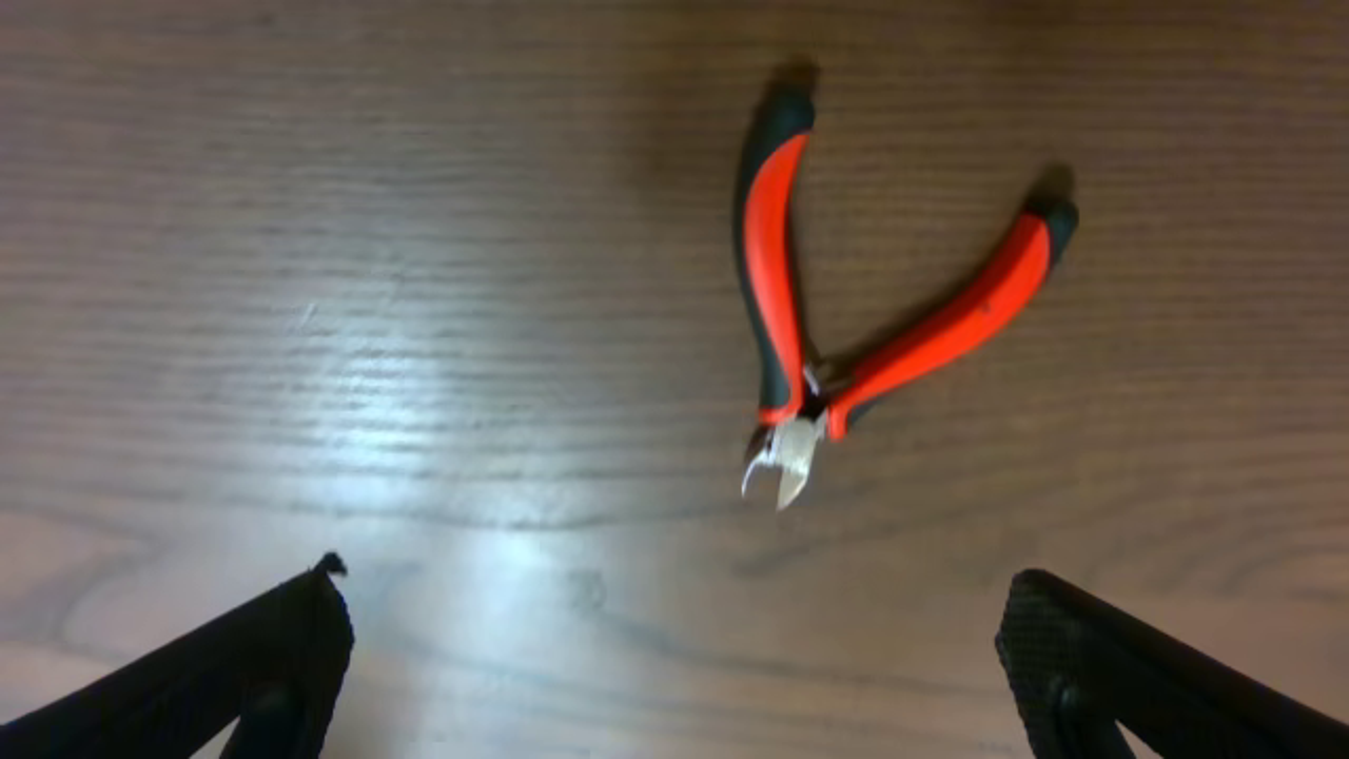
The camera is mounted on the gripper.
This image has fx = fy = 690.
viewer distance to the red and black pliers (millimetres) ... 187
